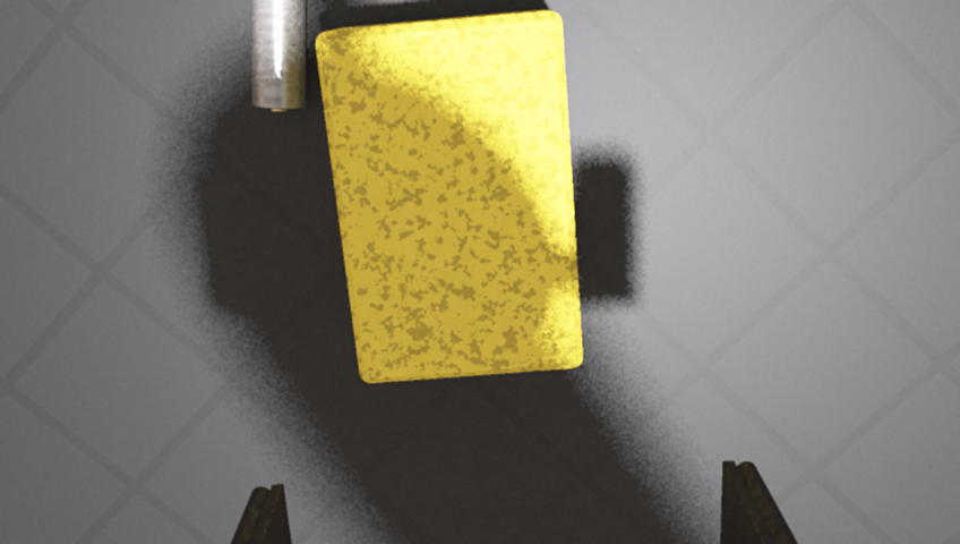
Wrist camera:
<question>How far must the end effector move forward until its tips are level with the spot at pixel <37, 382>? Tell me briefly.</question>
<answer>I'd say 12.6 centimetres.</answer>
<question>How far are the gripper fingertips from the sponge at <454, 194>? Tell me briefly.</question>
<answer>Something like 10.0 centimetres.</answer>
<question>to point at the spot at pixel <394, 119> how must the gripper move in left right and up down
Tell me briefly.</question>
<answer>Move 2.5 centimetres left and 5.6 centimetres up.</answer>
<question>Identify the one nearer the gripper fingertips: the spot at pixel <111, 288> or the battery at <279, 54>. Tell me briefly.</question>
<answer>Pretty sure it's the battery at <279, 54>.</answer>
<question>How far away along the pointing direction is the spot at pixel <394, 119> from the gripper fingertips? Tell me briefly.</question>
<answer>9.4 centimetres in the pointing direction.</answer>
